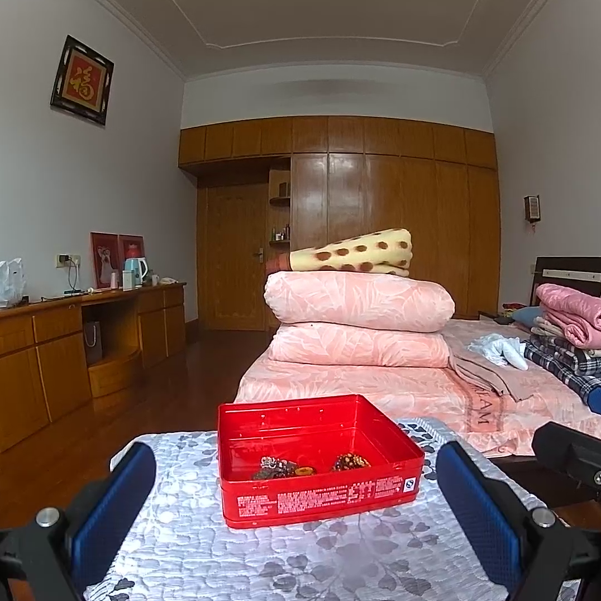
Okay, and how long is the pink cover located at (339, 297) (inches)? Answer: 25.5 in
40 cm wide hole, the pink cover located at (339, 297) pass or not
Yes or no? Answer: yes
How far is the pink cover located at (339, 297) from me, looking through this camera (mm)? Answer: 1103 mm
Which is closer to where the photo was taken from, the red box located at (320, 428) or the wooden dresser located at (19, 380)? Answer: the red box
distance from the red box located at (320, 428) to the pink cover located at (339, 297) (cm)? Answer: 60.8 cm
